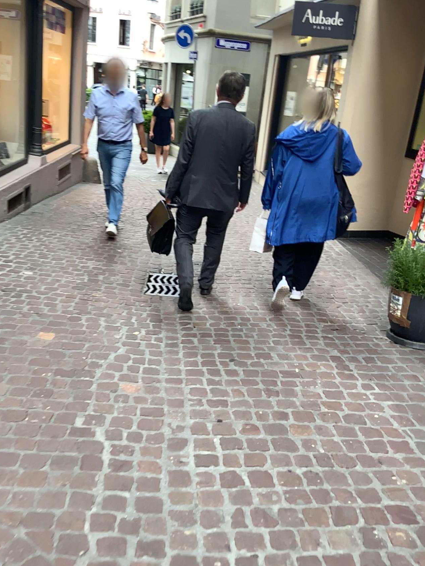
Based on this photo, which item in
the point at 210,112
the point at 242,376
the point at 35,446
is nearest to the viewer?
the point at 35,446

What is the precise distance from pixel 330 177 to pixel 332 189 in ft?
0.29

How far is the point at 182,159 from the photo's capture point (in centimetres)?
364

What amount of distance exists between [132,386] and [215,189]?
61.7 inches

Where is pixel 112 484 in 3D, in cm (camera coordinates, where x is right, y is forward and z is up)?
(-37, 197, -75)

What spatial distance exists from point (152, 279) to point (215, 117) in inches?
53.3

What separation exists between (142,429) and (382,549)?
1065 millimetres

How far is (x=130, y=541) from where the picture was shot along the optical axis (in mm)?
1722

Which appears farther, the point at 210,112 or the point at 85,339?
the point at 210,112

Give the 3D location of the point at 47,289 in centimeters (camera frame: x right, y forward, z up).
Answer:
(-119, 384, -5)

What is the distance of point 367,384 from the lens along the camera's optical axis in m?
2.92

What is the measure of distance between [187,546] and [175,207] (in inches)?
96.9

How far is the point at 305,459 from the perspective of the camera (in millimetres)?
2227

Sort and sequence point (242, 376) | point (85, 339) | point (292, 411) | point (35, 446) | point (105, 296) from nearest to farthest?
1. point (35, 446)
2. point (292, 411)
3. point (242, 376)
4. point (85, 339)
5. point (105, 296)

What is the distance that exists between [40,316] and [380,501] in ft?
7.45

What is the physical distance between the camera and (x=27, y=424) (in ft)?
7.41

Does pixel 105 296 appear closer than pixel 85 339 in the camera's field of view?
No

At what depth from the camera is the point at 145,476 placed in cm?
204

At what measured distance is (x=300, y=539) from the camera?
1.80 m

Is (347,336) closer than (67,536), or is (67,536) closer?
(67,536)

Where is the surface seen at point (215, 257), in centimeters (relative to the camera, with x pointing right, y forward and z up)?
(2, 399, 20)

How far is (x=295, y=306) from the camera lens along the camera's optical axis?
13.2ft

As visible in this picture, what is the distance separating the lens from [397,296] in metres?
3.45
